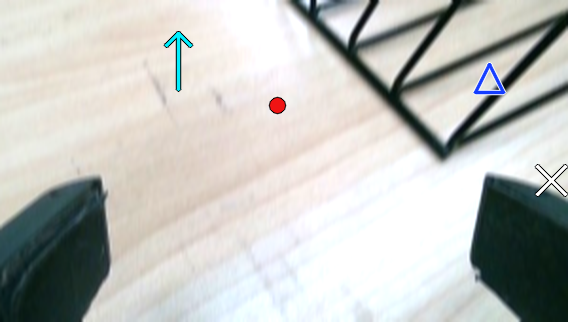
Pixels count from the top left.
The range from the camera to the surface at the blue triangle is 187 mm.
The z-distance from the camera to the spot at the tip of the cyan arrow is 195 mm.
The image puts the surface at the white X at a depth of 159 mm.
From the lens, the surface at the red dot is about 173 mm away.
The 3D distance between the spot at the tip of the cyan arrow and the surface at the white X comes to 168 mm.
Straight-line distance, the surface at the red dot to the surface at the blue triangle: 93 mm.
